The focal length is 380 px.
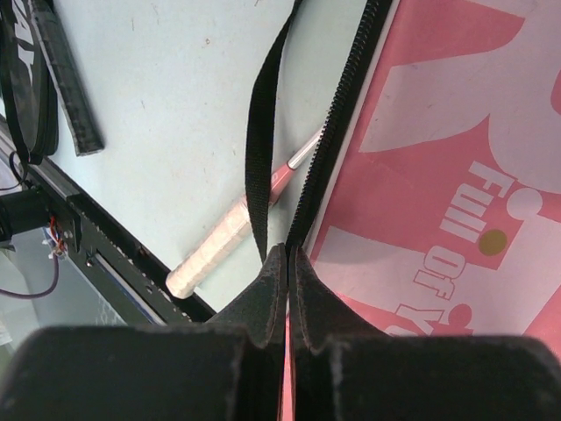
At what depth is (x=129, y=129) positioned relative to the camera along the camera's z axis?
403 mm

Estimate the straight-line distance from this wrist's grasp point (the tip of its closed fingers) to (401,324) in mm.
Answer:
70

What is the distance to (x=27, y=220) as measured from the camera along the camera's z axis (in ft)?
1.903

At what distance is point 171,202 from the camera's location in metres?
0.388

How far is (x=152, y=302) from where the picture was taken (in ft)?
1.565

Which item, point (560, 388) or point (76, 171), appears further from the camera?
point (76, 171)

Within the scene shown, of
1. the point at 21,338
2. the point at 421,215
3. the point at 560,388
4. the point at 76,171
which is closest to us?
the point at 560,388

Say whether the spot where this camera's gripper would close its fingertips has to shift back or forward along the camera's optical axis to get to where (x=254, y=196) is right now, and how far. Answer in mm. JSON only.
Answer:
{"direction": "forward", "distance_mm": 132}

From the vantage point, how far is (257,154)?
27.2 cm

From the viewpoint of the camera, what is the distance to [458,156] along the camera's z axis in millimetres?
151

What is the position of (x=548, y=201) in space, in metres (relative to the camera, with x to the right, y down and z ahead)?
(0.114, -0.004, 0.155)

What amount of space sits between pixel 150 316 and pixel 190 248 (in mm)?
162

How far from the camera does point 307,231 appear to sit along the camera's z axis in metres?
0.147

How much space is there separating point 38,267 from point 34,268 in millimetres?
24

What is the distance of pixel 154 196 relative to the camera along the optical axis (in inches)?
16.04

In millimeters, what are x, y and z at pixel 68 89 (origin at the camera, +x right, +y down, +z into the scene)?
(-244, -140, 441)

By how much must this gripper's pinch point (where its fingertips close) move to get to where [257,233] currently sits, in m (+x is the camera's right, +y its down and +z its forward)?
(-0.021, 0.001, 0.147)

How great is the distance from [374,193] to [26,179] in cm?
65.5

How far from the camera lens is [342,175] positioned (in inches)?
5.97

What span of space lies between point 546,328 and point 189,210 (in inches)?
11.70

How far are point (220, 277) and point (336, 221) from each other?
0.235 meters

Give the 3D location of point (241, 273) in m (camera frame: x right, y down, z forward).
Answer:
(-0.035, 0.057, 0.344)

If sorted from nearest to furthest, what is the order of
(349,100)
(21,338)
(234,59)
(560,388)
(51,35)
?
1. (560,388)
2. (349,100)
3. (234,59)
4. (51,35)
5. (21,338)

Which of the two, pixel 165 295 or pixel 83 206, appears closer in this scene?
pixel 165 295

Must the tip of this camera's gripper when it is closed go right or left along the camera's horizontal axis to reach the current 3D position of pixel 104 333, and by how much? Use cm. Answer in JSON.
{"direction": "left", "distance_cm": 1.9}

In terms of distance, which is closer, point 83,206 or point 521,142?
point 521,142

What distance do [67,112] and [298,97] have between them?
1.063ft
